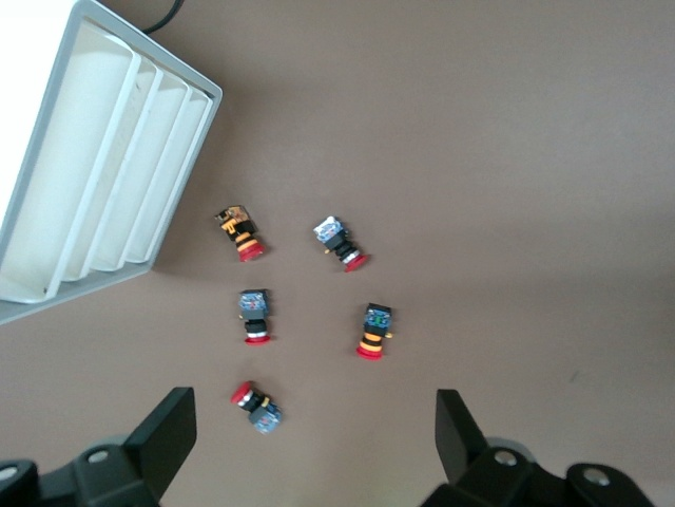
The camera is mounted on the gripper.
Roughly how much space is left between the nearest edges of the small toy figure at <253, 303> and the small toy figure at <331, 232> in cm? 10.3
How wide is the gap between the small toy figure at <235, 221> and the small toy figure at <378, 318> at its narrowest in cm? 16.7
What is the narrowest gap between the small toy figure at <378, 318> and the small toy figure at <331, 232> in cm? 5.4
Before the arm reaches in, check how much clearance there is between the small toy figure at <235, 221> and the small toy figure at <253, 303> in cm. 4.5
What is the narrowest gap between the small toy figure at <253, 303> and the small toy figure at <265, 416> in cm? 6.6
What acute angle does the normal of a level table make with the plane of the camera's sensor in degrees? 81
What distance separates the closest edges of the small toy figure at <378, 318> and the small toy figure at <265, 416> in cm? 16.0
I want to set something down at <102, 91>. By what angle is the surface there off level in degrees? 84
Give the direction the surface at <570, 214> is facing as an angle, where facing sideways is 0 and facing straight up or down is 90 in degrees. 90
